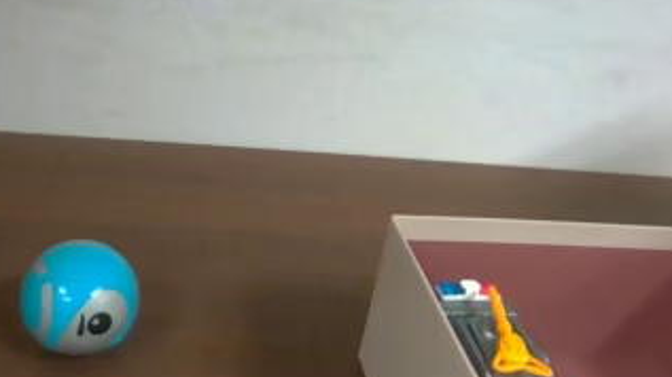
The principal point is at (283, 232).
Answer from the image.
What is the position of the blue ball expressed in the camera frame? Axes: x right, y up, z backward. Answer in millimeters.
-98, -26, -332
